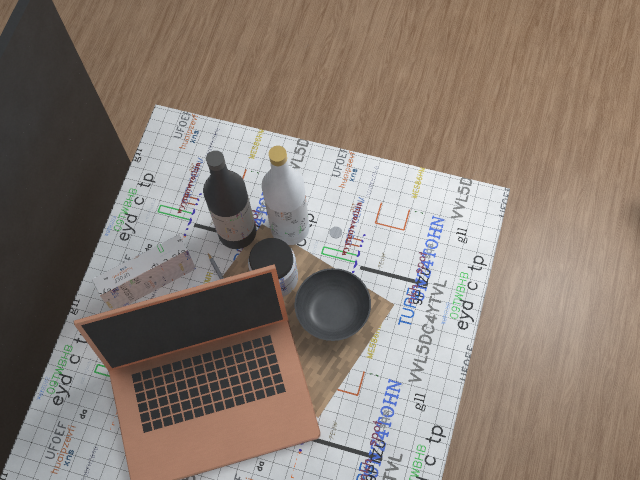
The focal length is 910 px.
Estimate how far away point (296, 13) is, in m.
2.753
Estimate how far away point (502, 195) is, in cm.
179.8
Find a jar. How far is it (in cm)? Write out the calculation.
Location: (277, 256)
Edge pixels: (254, 245), (297, 279)
Span in pixels = sqrt((297 - 254)^2 + (279 - 245)^2) = 55 px
Actual span ≈ 10.5 cm
Depth = focal length * actual span / span in pixels = 910 * 10.5 / 55 = 173.7 cm
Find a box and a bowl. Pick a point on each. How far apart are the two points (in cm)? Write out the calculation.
Box: at (144, 273), depth ≈ 166.3 cm
Bowl: at (332, 304), depth ≈ 171.8 cm
Offset across the image ≈ 34.8 cm
Depth offset = 171.8 - 166.3 = 5.5 cm
Straight-line distance = sqrt(offset across the image^2 + depth offset^2) = sqrt(34.8^2 + 5.5^2) = 35.2 cm
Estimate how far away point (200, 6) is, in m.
2.777
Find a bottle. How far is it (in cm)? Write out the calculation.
Location: (228, 203)
Edge pixels: (208, 206), (247, 193)
Span in pixels = sqrt((247 - 208)^2 + (206 - 193)^2) = 41 px
Actual span ≈ 7.2 cm
Depth = focal length * actual span / span in pixels = 910 * 7.2 / 41 = 159.8 cm
